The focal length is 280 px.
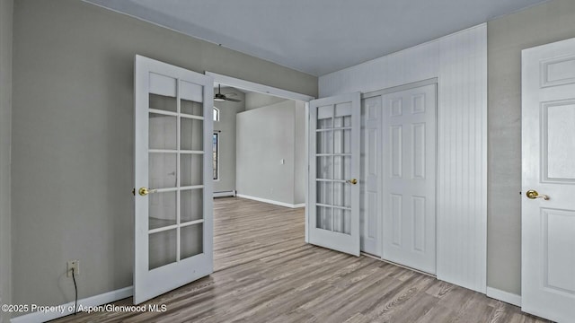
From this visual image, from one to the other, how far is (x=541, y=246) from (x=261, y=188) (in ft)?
22.3

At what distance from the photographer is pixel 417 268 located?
126 inches

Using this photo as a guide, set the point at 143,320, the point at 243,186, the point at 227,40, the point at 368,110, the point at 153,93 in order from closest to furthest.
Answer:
the point at 143,320
the point at 153,93
the point at 227,40
the point at 368,110
the point at 243,186

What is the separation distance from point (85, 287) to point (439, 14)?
3.89 metres

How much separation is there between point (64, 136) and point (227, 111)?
7268mm

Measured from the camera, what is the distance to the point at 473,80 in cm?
270

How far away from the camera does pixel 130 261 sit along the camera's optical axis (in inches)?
102

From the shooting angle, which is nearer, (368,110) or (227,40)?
(227,40)

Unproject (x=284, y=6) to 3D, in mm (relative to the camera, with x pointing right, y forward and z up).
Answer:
(-27, 2396, 1341)

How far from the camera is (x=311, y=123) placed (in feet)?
13.9

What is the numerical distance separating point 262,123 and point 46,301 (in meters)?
6.83

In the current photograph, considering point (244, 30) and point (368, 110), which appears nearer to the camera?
point (244, 30)

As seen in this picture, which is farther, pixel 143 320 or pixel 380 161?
pixel 380 161

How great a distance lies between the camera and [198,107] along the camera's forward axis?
2.93m

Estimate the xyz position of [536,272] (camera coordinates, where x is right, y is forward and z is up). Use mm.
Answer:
(2034, 2260, -905)

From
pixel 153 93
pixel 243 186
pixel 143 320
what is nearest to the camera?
pixel 143 320

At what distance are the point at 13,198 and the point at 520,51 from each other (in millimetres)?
4244

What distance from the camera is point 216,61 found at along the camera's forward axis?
3193mm

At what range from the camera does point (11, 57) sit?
6.60 ft

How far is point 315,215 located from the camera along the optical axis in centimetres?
420

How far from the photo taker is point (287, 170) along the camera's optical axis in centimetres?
758

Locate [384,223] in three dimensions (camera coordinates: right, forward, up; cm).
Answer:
(124, 355, -80)

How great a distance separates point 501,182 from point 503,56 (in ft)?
3.75
